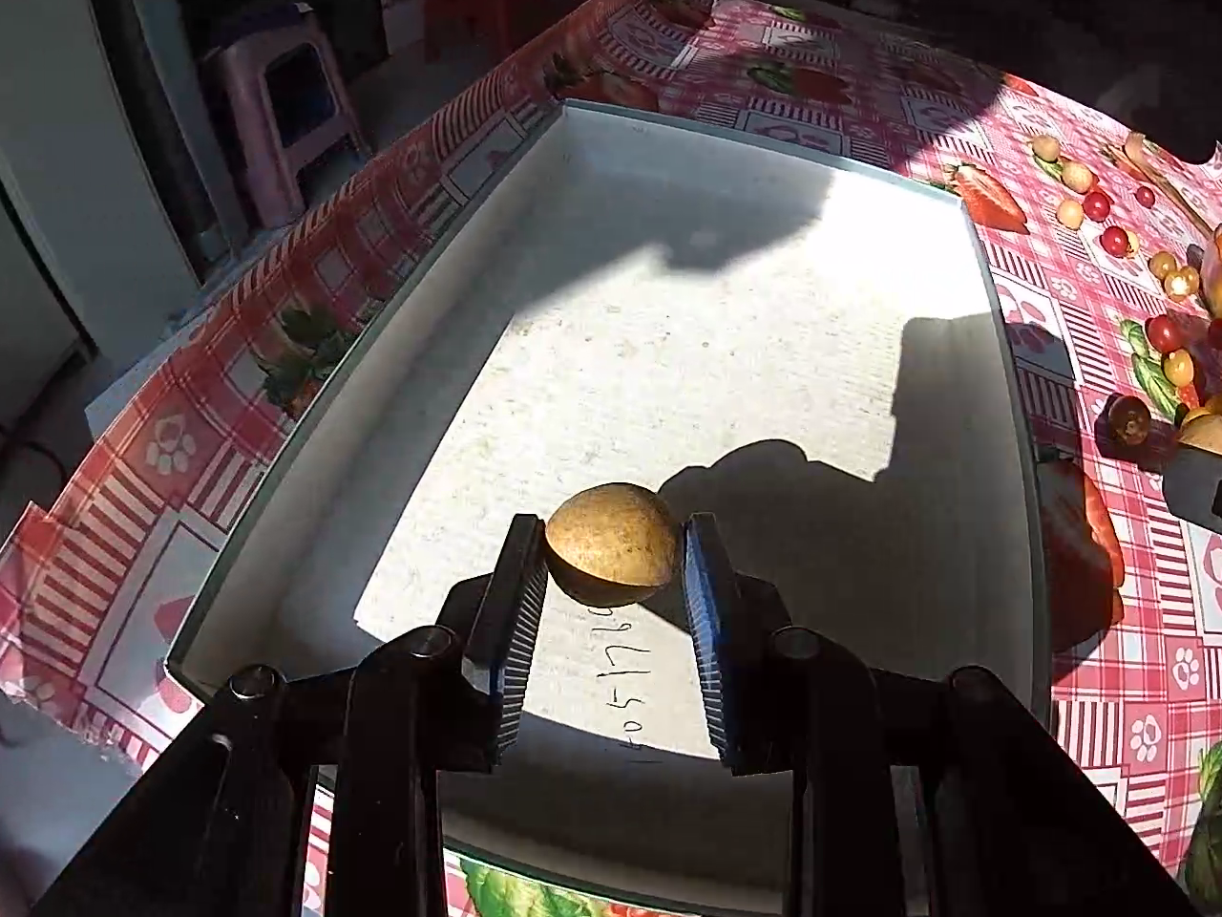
* **width across the rough tan ball at <611, 543>:** 2.6 centimetres
* **distance from camera to the pink stool at <277, 69>:** 103.3 centimetres
* **the rough tan ball at <611, 543> camera distance:** 10.9 centimetres
